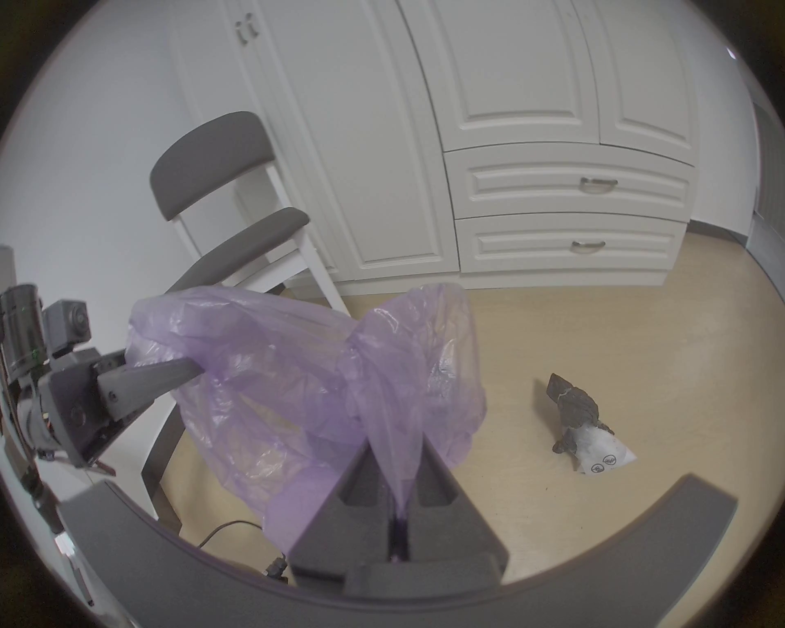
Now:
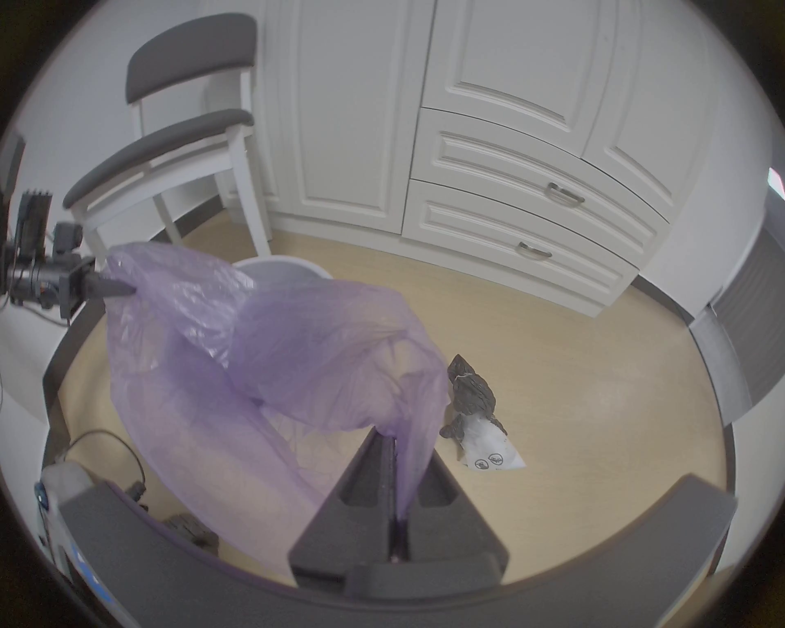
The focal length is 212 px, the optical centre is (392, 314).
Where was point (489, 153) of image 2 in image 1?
[517, 172]
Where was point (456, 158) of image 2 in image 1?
[490, 187]
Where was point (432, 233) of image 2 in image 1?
[488, 261]
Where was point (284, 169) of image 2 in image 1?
[335, 244]
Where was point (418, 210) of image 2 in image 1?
[470, 245]
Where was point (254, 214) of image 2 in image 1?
[337, 299]
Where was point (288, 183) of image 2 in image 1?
[342, 255]
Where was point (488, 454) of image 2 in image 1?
[602, 457]
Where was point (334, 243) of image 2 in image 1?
[399, 295]
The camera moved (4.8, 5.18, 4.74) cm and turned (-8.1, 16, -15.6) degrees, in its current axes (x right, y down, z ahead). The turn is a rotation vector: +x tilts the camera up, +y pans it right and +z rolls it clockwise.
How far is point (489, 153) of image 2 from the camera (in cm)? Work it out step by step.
In image 1: (517, 172)
Lens distortion: too large to triangulate
Depth ≈ 39.8 cm
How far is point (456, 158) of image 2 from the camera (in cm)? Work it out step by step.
In image 1: (490, 187)
Lens distortion: too large to triangulate
Depth ≈ 43.0 cm
